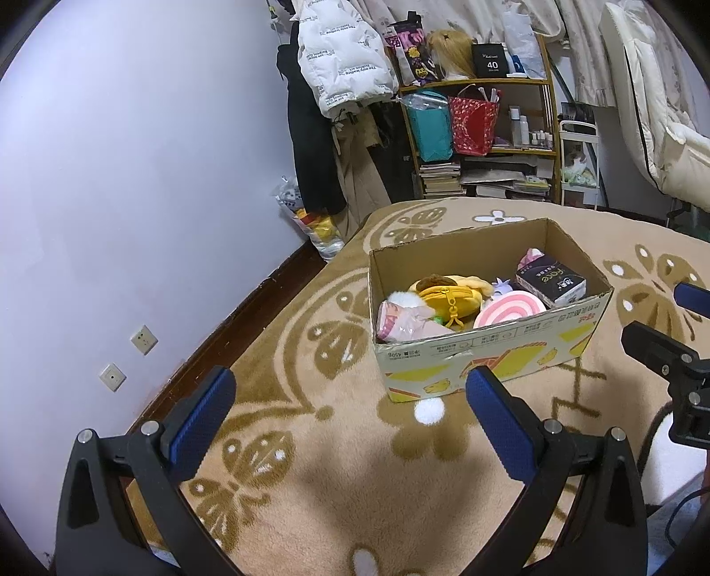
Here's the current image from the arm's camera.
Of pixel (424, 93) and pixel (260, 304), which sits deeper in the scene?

pixel (260, 304)

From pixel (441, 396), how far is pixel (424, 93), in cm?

roughly 118.0 cm

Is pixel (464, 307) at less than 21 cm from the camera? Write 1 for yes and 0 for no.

0

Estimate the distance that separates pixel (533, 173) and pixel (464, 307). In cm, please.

roughly 116.7 cm

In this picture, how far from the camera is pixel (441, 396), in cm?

roughly 27.2 cm

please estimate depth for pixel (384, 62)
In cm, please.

roughly 76.6 cm

